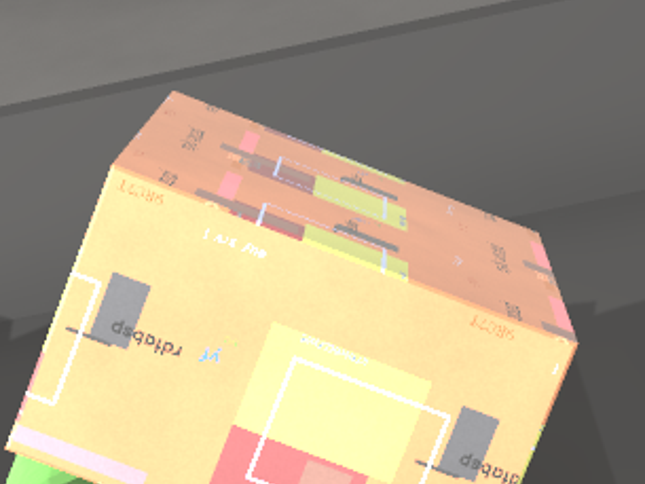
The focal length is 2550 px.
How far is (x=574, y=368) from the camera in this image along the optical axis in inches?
29.61

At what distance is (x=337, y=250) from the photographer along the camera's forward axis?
1.753 ft

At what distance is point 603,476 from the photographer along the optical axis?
0.696 meters

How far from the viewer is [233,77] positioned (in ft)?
2.709
